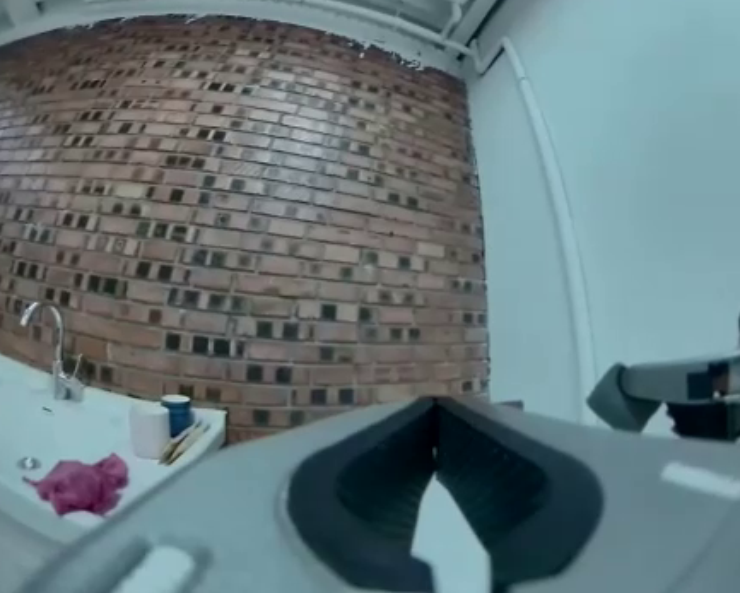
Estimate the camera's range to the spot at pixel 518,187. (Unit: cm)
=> It's 74 centimeters away.
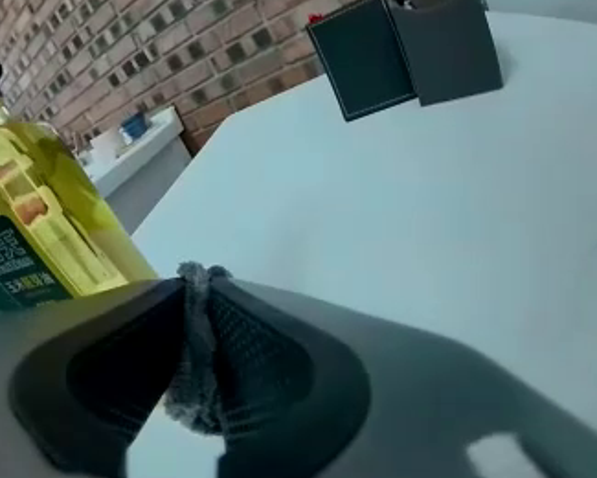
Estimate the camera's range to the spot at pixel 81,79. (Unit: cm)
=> It's 61 centimeters away.
